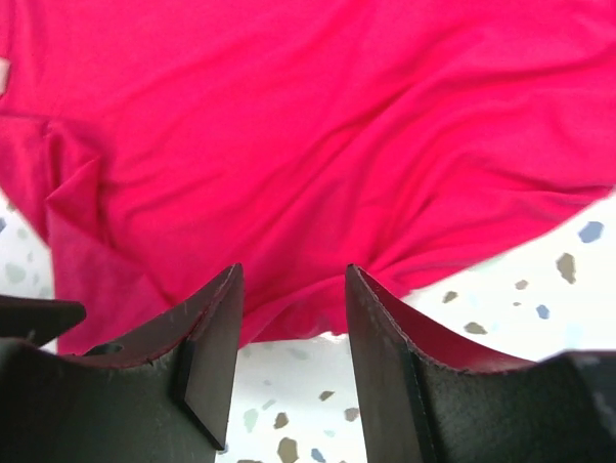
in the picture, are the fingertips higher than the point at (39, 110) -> No.
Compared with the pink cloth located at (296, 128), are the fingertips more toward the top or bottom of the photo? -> The fingertips are nearer the bottom of the photo than the pink cloth located at (296, 128).
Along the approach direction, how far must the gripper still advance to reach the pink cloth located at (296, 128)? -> The pink cloth located at (296, 128): 14 centimeters.
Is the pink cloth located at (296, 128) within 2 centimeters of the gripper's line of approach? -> no
